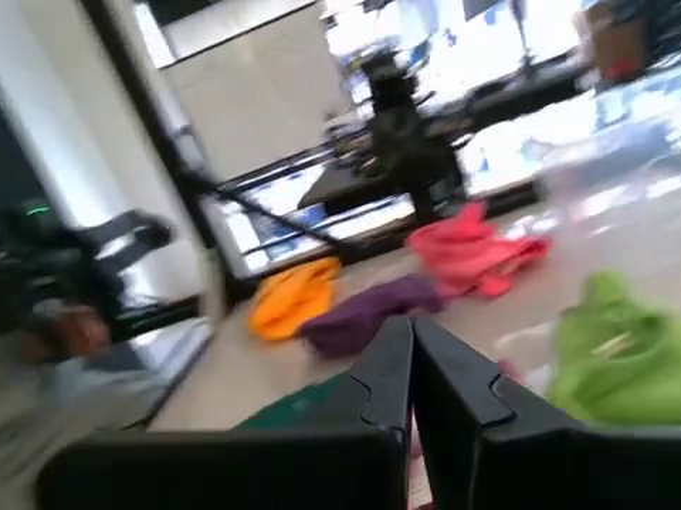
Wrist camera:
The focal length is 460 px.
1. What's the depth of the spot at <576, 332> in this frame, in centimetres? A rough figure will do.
34
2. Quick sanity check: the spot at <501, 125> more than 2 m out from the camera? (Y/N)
N
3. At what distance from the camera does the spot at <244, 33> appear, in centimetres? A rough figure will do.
285
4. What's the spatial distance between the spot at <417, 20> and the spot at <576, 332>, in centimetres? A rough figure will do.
240
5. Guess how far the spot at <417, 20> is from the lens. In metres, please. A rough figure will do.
2.36
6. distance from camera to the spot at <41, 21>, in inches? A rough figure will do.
91
